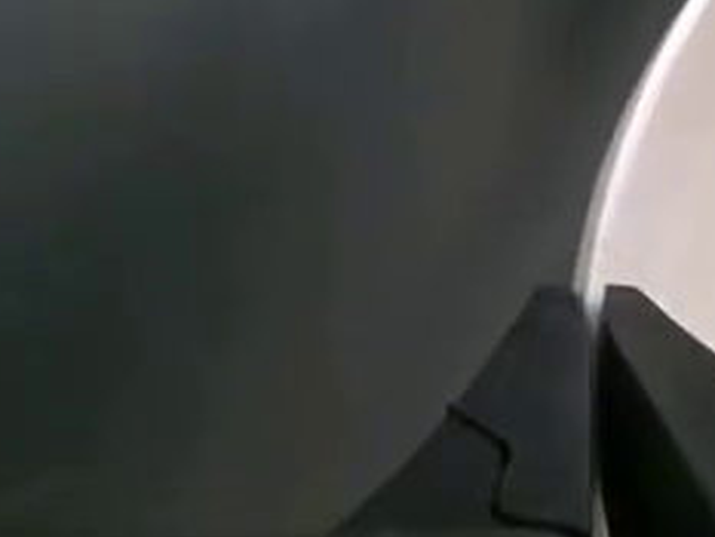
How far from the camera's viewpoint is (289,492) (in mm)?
248

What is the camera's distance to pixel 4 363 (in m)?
0.270

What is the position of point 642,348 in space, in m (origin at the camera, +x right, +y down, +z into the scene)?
(0.025, 0.007, 0.086)

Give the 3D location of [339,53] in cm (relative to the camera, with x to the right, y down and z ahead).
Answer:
(-0.6, -8.1, 37.3)

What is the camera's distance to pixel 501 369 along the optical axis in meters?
0.083

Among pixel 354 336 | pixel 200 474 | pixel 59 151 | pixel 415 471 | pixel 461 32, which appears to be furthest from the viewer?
pixel 461 32

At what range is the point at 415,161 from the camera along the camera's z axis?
33.3 cm

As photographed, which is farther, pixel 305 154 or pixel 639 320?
pixel 305 154

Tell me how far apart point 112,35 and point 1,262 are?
115 mm

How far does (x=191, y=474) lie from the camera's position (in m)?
0.250

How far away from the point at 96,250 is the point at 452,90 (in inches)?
5.49

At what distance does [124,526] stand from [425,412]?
0.250 feet

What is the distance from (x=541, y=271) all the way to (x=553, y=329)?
21.2 centimetres

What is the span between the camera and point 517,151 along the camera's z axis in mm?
340

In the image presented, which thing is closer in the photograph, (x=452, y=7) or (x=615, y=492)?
(x=615, y=492)

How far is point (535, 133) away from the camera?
34.7 cm

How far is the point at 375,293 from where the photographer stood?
0.957 feet

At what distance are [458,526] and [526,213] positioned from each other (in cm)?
26.4

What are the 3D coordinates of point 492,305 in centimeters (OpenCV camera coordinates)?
(4.0, 1.1, 29.1)

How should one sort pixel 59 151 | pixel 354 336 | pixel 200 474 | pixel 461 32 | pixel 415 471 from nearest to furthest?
1. pixel 415 471
2. pixel 200 474
3. pixel 354 336
4. pixel 59 151
5. pixel 461 32

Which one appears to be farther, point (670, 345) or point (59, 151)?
point (59, 151)

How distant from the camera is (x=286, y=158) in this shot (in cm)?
33.1

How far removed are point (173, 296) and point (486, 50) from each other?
0.165 metres
